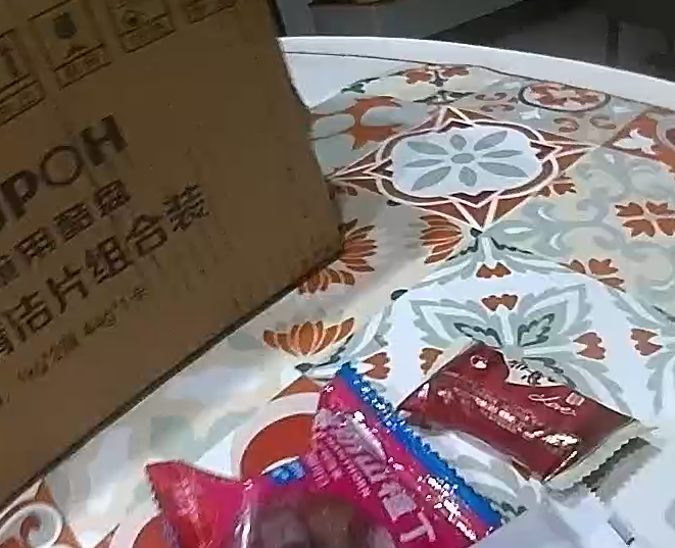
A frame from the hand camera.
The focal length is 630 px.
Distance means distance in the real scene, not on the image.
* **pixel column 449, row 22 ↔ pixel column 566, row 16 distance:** 81.4 centimetres.
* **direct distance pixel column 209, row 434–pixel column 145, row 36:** 12.4 centimetres.
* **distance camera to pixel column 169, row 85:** 17.8 centimetres.
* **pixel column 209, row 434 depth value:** 19.1 centimetres.
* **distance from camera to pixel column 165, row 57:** 17.4 centimetres.
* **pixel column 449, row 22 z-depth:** 235.2 centimetres.
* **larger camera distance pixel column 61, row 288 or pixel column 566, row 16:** Pixel column 566, row 16.
